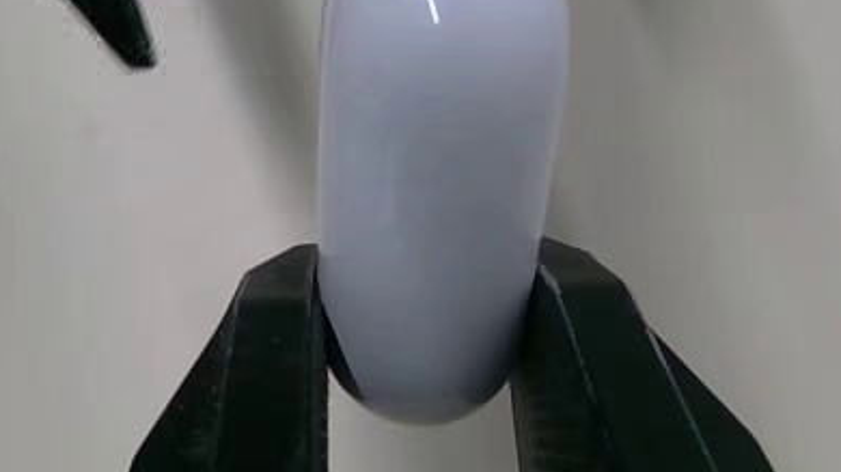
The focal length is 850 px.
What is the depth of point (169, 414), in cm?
6.8
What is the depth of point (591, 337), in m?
0.071
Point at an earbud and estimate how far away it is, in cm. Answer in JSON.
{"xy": [447, 5], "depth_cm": 6.8}
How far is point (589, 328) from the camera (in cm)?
7.2
